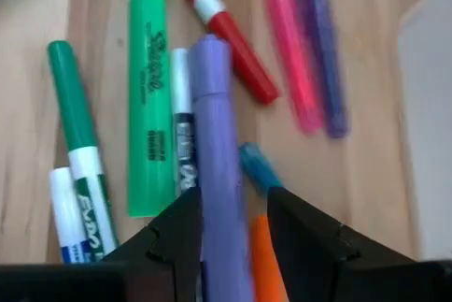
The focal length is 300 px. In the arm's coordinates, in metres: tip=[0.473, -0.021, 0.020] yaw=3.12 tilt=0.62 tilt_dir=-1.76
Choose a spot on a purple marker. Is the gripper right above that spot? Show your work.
Purple marker: at (218, 136)
Going straight down, the gripper lands at: (232, 200)
Offset right in the image ≈ -0.006 m
Offset up in the image ≈ 0.026 m
Image right, in the arm's axes = (cos(yaw), sin(yaw)) = (cos(3.12), sin(3.12)) = (-1.000, 0.022)
Image up, in the arm's axes = (-sin(yaw), cos(yaw)) = (-0.022, -1.000)
Move = offset right × image right + offset up × image up = -0.006 × (-1.000, 0.022) + 0.026 × (-0.022, -1.000) = (0.005, -0.026) m
New position = tip + move = (0.473, -0.021) + (0.005, -0.026) = (0.478, -0.047) m
Distance to move = √(0.005² + (-0.026)²) = 0.026 m
Lined up (within 0.02 m)? 0.026 ≥ 0.02, so no
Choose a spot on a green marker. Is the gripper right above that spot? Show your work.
Green marker: at (146, 99)
Going straight down, the gripper lands at: (232, 200)
Offset right in the image ≈ -0.035 m
Offset up in the image ≈ 0.039 m
Image right, in the arm's axes = (cos(yaw), sin(yaw)) = (cos(3.12), sin(3.12)) = (-1.000, 0.022)
Image up, in the arm's axes = (-sin(yaw), cos(yaw)) = (-0.022, -1.000)
Move = offset right × image right + offset up × image up = -0.035 × (-1.000, 0.022) + 0.039 × (-0.022, -1.000) = (0.034, -0.040) m
New position = tip + move = (0.473, -0.021) + (0.034, -0.040) = (0.507, -0.061) m
Distance to move = √(0.034² + (-0.040)²) = 0.052 m
Lined up (within 0.02 m)? 0.052 ≥ 0.02, so no
